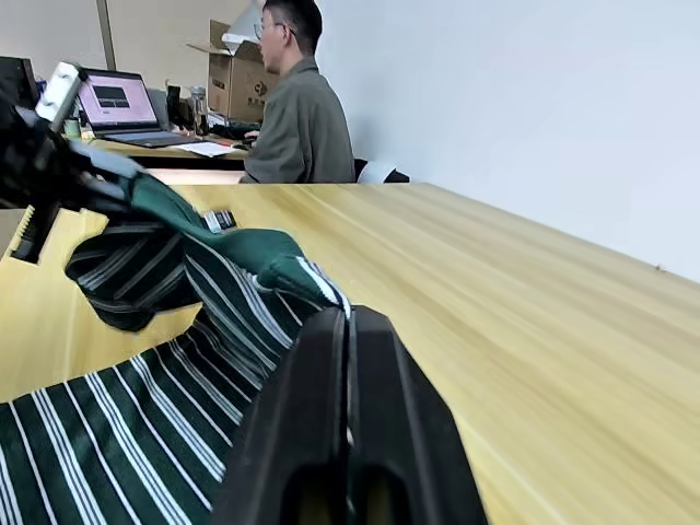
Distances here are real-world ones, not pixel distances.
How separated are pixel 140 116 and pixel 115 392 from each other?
52.50 inches

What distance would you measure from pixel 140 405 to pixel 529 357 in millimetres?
386

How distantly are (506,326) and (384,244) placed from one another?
26.8cm

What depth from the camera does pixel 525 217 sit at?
33.18 inches

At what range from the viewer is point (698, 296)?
54.3cm

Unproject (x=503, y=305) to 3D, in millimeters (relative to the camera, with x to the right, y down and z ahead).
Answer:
(215, 31, 465)

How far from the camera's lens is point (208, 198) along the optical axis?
73.2cm

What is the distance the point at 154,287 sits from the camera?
250 mm

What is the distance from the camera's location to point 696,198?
1.888 ft

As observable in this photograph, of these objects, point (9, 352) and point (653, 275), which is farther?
point (653, 275)

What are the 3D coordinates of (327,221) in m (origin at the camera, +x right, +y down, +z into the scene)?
(-0.046, -0.129, 0.689)

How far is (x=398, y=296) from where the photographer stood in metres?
0.461

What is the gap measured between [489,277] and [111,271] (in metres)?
0.497

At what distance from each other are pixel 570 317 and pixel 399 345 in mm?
480

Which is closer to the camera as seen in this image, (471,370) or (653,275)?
(471,370)

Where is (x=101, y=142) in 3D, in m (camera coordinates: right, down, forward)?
(-0.810, -0.460, 1.080)

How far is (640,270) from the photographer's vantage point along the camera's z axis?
0.616 meters

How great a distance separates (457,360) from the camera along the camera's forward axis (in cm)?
35.8

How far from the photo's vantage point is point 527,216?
84.2 cm

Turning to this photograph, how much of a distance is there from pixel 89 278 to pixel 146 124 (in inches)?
52.15

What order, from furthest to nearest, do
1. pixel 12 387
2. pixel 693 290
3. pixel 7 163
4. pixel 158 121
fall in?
pixel 158 121 > pixel 693 290 > pixel 12 387 > pixel 7 163

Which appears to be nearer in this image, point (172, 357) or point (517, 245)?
point (172, 357)

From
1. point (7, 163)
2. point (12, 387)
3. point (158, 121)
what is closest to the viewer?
point (7, 163)
